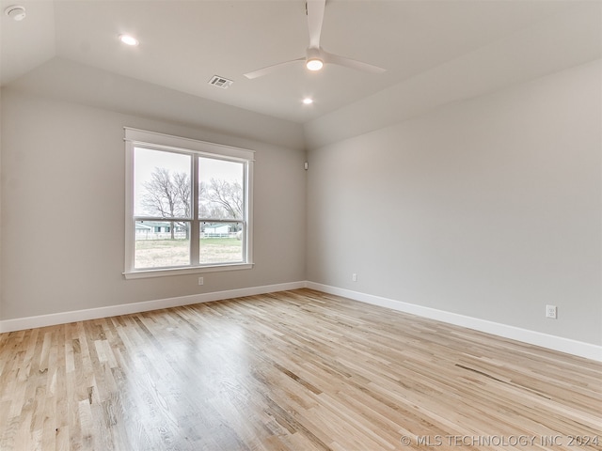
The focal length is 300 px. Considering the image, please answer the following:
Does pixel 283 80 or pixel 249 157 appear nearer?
pixel 283 80

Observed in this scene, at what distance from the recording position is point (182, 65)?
3369 millimetres

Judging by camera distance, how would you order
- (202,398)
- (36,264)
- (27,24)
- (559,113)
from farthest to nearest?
(36,264) → (559,113) → (27,24) → (202,398)

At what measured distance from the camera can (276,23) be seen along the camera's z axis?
2.67 meters

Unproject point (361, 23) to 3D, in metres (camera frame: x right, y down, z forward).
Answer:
(0.54, -1.81, 2.65)

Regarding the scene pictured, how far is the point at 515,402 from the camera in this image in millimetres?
2064

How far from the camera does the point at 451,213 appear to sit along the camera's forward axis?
3.84 m

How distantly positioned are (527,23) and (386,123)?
2020mm

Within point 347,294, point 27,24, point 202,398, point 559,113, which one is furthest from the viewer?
point 347,294

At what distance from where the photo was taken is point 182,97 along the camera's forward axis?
4129mm

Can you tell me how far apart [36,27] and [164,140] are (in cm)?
193

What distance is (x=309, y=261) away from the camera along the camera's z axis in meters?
6.03

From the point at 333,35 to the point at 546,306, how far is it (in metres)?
3.46

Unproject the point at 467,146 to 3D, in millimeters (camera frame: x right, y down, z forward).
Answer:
(2063, -988, 3689)

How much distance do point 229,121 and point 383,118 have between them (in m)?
2.41

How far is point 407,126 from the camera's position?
432cm

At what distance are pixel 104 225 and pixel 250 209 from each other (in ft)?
7.33

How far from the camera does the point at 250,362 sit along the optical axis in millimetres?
2689

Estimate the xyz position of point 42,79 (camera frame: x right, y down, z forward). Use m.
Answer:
(-2.96, -1.68, 3.41)

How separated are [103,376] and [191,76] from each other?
10.8 ft

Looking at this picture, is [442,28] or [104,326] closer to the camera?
[442,28]

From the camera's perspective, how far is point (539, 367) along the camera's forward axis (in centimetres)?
259

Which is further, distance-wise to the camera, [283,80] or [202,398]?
[283,80]
